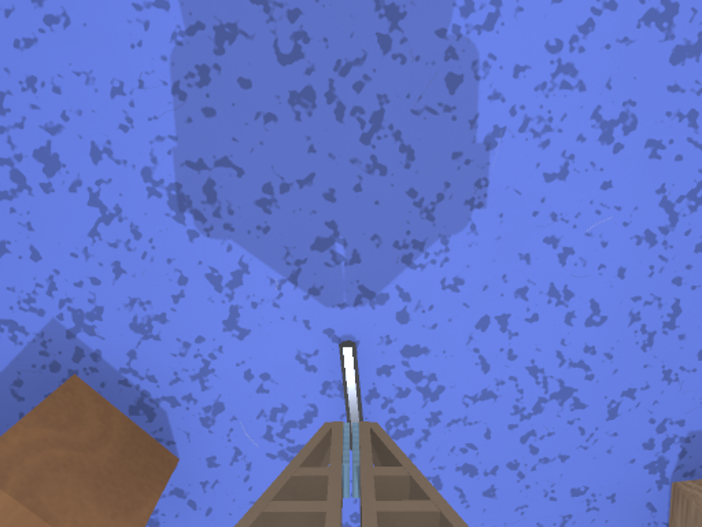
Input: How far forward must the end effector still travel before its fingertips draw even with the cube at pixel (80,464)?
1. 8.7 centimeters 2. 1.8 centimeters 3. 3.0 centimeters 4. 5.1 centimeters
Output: 2. 1.8 centimeters
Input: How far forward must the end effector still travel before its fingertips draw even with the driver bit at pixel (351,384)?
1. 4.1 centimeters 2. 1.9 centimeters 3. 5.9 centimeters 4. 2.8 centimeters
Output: 1. 4.1 centimeters
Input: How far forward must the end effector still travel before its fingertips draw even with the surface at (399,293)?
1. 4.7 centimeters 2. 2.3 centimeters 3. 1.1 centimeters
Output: 1. 4.7 centimeters
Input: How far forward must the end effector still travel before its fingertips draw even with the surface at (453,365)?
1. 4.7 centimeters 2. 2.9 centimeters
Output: 1. 4.7 centimeters
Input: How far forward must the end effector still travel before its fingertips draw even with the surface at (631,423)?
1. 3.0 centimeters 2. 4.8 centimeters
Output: 2. 4.8 centimeters
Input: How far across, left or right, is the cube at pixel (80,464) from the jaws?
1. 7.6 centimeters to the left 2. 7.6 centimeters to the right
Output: 1. 7.6 centimeters to the left
